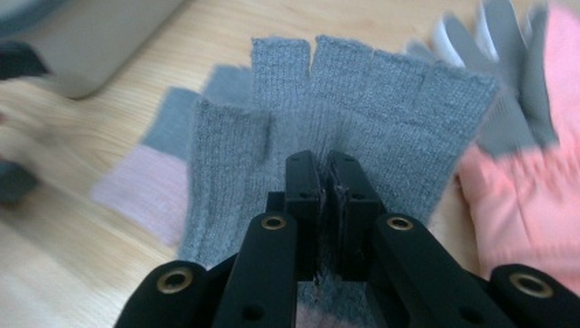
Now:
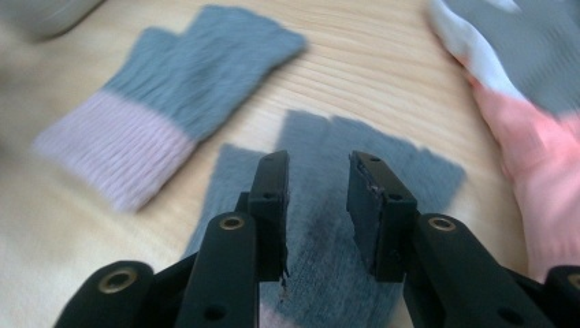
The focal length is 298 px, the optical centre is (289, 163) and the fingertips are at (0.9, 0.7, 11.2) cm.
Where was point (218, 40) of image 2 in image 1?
[232, 96]
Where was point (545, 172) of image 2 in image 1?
[487, 201]
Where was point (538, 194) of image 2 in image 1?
[483, 217]
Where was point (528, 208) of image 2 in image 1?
[478, 227]
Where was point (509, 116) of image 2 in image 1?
[465, 159]
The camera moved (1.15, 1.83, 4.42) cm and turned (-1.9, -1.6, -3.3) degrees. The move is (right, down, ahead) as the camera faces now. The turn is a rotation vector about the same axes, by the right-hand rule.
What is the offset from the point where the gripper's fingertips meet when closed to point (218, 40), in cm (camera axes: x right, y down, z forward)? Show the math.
Same point in image 1: (232, 96)
Lens distortion: small
Without the rotation = (232, 96) rotated by (1.9, 1.6, 3.3) degrees = (244, 83)
Disparity in y = 83 - 40 = 43 px
Pixels from centre = 83 - 163 = -80 px
Depth = (focal length × move down - pixels from centre × move ahead) / disparity = (298 × 1.83 - (-80) × 4.42) / 43 = (545.34 - (-353.6)) / 43 = 898.94 / 43 = 20.9 cm
Right of the camera = (x - centre x) × depth / focal length = (218 - 289) × 20.9 / 298 = -5.0 cm
Down from the camera = (y - centre y) × depth / focal length = (40 - 163) × 20.9 / 298 = -8.6 cm
Offset = (right, down, depth) - fingertips = (-5.0, -8.6, 20.9) - (0.9, 0.7, 11.2) = (-5.9, -9.3, 9.7) cm
Between the fingers? no
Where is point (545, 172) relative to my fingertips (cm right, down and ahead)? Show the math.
Same point in image 1: (487, 201)
Lens distortion: small
Without the rotation = (487, 201) rotated by (1.9, 1.6, 3.3) degrees = (496, 203)
Disparity in x = 496 - 545 = -49 px
Pixels from centre = 496 - 289 = 207 px
Depth = (focal length × move right - pixels from centre × move ahead) / disparity = (298 × 1.15 - 207 × 4.42) / (-49) = (342.7 - 914.94) / (-49) = -572.24 / (-49) = 11.7 cm
Right of the camera = (x - centre x) × depth / focal length = (545 - 289) × 11.7 / 298 = 10.1 cm
Down from the camera = (y - centre y) × depth / focal length = (172 - 163) × 11.7 / 298 = 0.4 cm
Offset = (right, down, depth) - fingertips = (10.1, 0.4, 11.7) - (0.9, 0.7, 11.2) = (9.2, -0.3, 0.5) cm
Between the fingers? no
